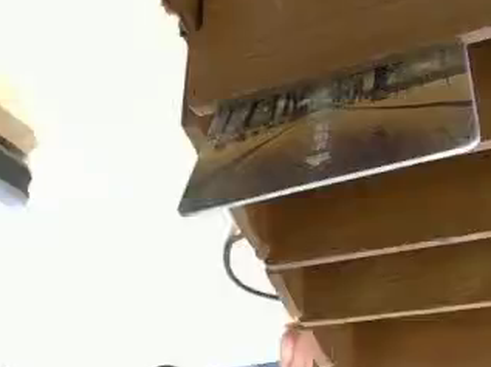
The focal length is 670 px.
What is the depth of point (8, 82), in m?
0.28
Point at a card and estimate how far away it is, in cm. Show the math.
Position in the image: (330, 129)
Edge pixels: (198, 159), (471, 91)
Span in the image = sqrt((471 - 198)**2 + (159 - 91)**2) = 281 px
Actual span ~ 5.5 cm
Distance = focal length * actual span / span in the image = 670 * 5.5 / 281 = 13.1 cm
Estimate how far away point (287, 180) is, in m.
0.12
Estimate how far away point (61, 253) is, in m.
0.43
